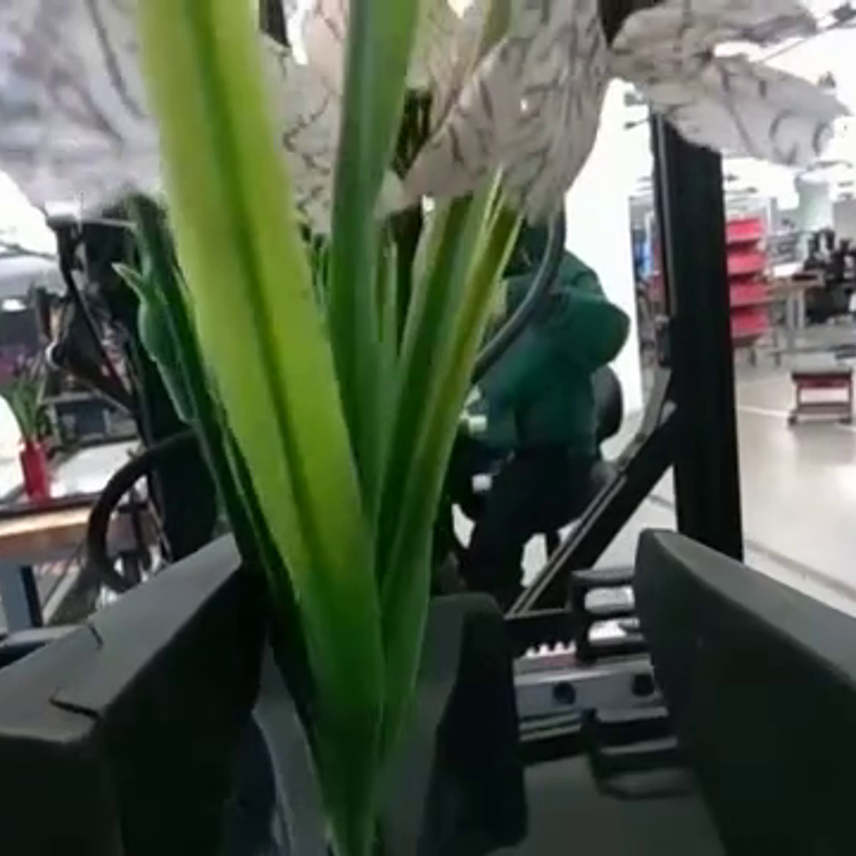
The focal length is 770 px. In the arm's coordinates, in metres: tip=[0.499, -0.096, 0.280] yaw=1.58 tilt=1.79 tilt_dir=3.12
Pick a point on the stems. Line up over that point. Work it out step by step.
Stems: pixel (338, 476)
Spot straight below the gripper: (464, 569)
Gap right in the picture ≈ -0.014 m
Gap up in the picture ≈ -0.019 m, after correcting for the viewing angle (in raw pixels, the point is above the landing spot)
Picture right, in the arm's axes = (cos(yaw), sin(yaw)) = (cos(1.58), sin(1.58)) = (-0.009, 1.000)
Picture up, in the arm's axes = (-sin(yaw), cos(yaw)) = (-1.000, -0.009)
Move = gap right × picture right + gap up × picture up = -0.014 × (-0.009, 1.000) + (-0.019) × (-1.000, -0.009) = (0.019, -0.014) m
Target = tip + move = (0.499, -0.096) + (0.019, -0.014) = (0.518, -0.110) m
Length of the move = √(0.019² + (-0.014)²) = 0.024 m
Lined up already (within 0.02 m)? 0.024 ≥ 0.02, so no
